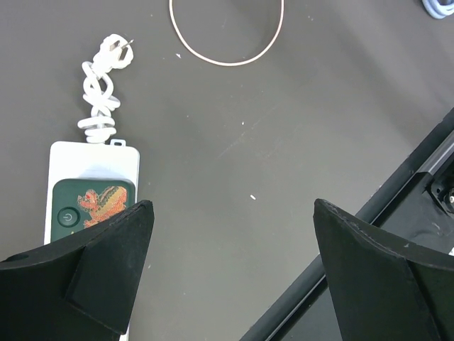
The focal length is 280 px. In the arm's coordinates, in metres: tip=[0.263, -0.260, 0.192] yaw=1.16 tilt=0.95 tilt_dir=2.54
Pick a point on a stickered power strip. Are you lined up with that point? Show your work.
Stickered power strip: at (89, 191)
Going straight down, the gripper lands at: (194, 196)
Offset right in the image ≈ -0.091 m
Offset up in the image ≈ 0.008 m
Image right, in the arm's axes = (cos(yaw), sin(yaw)) = (cos(1.16), sin(1.16)) = (0.399, 0.917)
Image up, in the arm's axes = (-sin(yaw), cos(yaw)) = (-0.917, 0.399)
Move = offset right × image right + offset up × image up = -0.091 × (0.399, 0.917) + 0.008 × (-0.917, 0.399) = (-0.044, -0.080) m
New position = tip + move = (0.263, -0.260) + (-0.044, -0.080) = (0.219, -0.340) m
Length of the move = √((-0.044)² + (-0.080)²) = 0.091 m
Lined up (within 0.02 m)? 0.091 ≥ 0.02, so no
